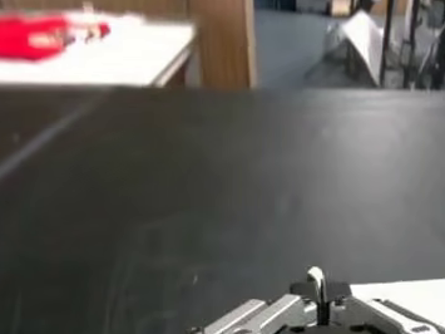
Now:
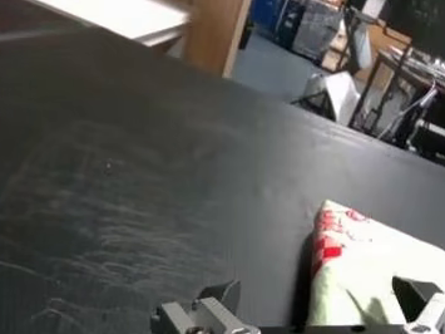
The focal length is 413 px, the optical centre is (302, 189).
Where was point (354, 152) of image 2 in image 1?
[438, 122]
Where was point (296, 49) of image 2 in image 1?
[301, 7]
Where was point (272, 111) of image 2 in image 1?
[328, 107]
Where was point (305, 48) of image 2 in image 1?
[309, 3]
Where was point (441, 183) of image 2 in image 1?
out of view
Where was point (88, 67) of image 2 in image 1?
[124, 143]
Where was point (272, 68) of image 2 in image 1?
[285, 36]
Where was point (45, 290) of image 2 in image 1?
out of view
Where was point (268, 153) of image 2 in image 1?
[353, 169]
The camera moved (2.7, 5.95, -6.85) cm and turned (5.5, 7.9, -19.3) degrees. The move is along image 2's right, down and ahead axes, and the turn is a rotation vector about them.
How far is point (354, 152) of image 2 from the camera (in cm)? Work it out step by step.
Same point in image 1: (438, 122)
Lens distortion: small
Without the rotation = (438, 122) rotated by (-5.5, -7.9, 19.3) degrees = (385, 200)
Disparity in y = 200 - 152 = 48 px
Pixels from centre = 200 - 189 = 11 px
Depth = (focal length * move down - pixels from centre * move ahead) / disparity = (413 * 5.95 - 11 * (-6.85)) / 48 = (2457.35 - (-75.35)) / 48 = 2532.7 / 48 = 52.8 cm
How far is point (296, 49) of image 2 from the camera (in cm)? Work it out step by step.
Same point in image 1: (301, 7)
Lens distortion: small
Without the rotation = (301, 7) rotated by (-5.5, -7.9, 19.3) degrees = (298, 52)
Disparity in y = 52 - 49 = 3 px, too small to triangulate
Depth ~ 612.2 cm
